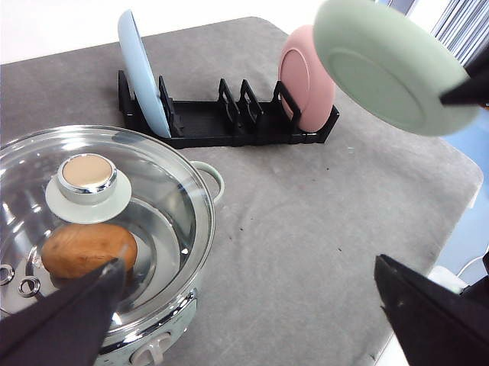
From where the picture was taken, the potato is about 13.7 in away.
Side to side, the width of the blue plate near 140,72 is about 1.2 in.
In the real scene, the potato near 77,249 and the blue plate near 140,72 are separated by 10.3 in, point to point.
